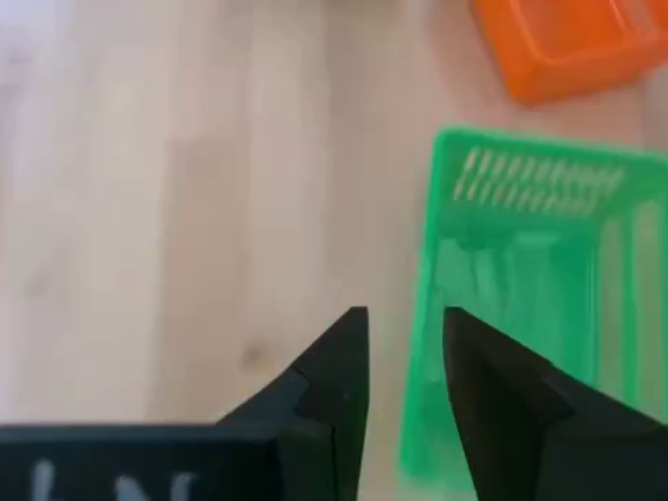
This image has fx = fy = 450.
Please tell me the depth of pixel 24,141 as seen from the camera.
0.276 m
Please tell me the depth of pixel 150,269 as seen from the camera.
0.252 m
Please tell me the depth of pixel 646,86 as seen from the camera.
0.268 m
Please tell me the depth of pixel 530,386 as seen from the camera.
0.065 m
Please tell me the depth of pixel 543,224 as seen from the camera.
0.242 m
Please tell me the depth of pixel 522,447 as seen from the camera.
0.061 m
